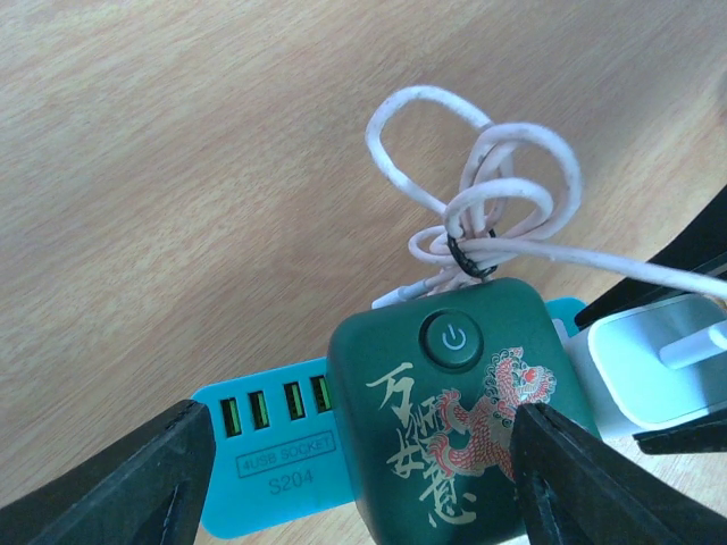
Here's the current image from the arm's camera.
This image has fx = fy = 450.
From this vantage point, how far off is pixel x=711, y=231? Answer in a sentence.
Pixel x=711, y=231 sits about 3.9 inches away.
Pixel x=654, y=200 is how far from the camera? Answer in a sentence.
I'd estimate 9.2 inches.
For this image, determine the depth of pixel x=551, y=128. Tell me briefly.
About 9.5 inches.
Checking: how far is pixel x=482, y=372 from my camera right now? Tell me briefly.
4.1 inches.
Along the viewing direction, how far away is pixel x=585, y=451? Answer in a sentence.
It's about 2.7 inches away.
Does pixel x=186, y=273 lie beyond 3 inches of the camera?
Yes.
